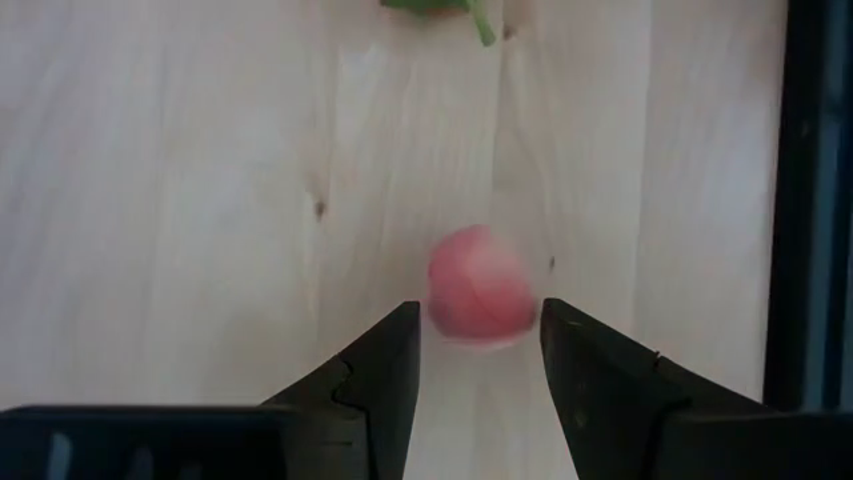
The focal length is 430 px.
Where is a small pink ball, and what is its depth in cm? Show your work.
Pixel: (481, 283)
Opposite edges: (482, 226), (482, 343)
Apparent span = 343 − 226 = 117 px
True span ≈ 3.3 cm
Depth = focal length × true span / apparent span = 430 × 3.3 / 117 = 12.1 cm
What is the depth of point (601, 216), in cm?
13.2
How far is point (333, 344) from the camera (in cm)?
12.3
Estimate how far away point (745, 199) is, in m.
0.14
